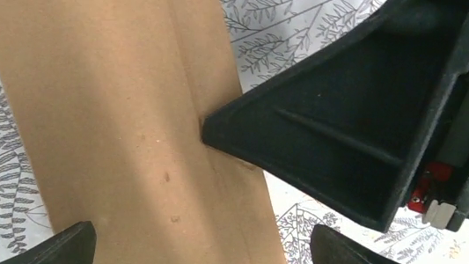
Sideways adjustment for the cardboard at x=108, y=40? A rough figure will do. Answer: left by 4 centimetres
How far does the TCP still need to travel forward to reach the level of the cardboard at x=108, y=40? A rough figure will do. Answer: 6 centimetres
